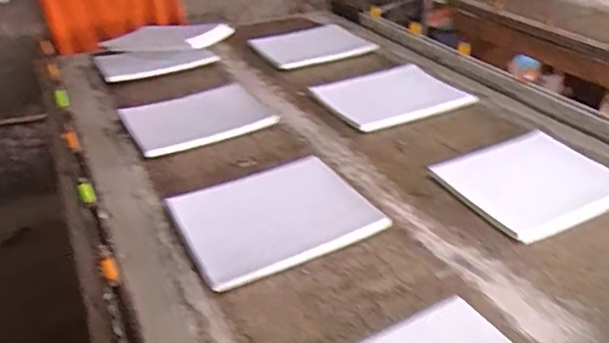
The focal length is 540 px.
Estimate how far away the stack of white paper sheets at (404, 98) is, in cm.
115.1
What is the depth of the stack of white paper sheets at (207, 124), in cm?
108.9
